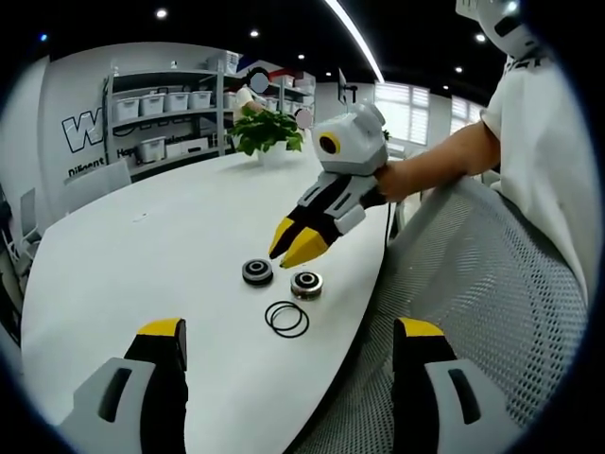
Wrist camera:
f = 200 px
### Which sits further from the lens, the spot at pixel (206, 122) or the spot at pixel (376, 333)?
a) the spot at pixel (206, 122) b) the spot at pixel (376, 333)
a)

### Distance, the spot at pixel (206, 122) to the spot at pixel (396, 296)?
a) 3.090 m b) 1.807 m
a)

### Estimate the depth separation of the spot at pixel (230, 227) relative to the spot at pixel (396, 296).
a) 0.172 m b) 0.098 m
a)

